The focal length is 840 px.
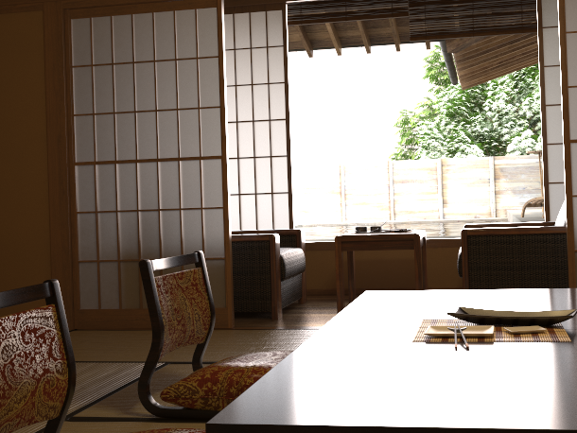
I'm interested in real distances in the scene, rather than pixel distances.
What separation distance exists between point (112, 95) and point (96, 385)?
5.86 meters

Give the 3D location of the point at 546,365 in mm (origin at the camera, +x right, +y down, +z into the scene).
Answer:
(563, 325, 1820)

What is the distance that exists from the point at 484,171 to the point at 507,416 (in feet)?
36.1

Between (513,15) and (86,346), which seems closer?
(86,346)

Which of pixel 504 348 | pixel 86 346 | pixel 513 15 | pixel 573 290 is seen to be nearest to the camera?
pixel 504 348

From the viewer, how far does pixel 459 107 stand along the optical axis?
659 inches

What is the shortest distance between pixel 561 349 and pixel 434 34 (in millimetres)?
4642

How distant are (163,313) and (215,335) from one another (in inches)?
68.6

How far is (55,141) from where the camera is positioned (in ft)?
16.8

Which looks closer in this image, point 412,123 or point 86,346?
point 86,346

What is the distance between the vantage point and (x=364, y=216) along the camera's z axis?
12.5 m

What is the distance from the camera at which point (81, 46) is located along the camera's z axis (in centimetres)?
903

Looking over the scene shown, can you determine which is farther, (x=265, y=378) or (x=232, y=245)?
(x=232, y=245)

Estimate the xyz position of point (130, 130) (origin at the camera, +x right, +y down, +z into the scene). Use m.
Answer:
(-1.66, -0.90, 8.86)

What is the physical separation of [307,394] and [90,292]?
749 cm

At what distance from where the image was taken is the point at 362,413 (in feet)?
4.87

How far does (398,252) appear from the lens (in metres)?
6.34

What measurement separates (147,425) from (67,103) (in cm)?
279

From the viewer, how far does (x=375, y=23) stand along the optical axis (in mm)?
7687

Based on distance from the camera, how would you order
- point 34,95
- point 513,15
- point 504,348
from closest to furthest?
1. point 504,348
2. point 34,95
3. point 513,15

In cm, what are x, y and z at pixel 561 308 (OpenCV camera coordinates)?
(88, 30, 267)

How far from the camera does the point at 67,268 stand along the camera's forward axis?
5111 millimetres

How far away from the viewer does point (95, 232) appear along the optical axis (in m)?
8.85
